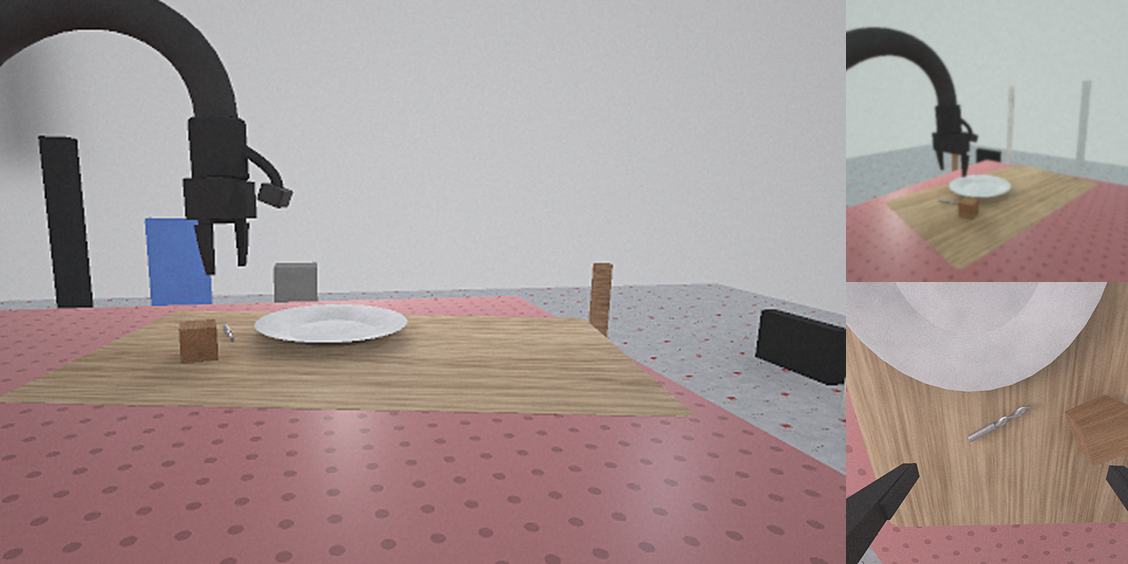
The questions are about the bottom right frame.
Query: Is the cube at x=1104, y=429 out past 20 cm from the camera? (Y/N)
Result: N
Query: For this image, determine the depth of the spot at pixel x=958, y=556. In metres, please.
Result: Around 0.260 m
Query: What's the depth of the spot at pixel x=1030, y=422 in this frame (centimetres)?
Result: Around 18.4 cm
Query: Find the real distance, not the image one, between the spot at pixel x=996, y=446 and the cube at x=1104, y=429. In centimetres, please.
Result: Around 10.1 cm
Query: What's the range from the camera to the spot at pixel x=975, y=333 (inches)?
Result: Around 6.1 in
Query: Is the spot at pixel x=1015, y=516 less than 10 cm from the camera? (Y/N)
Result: N
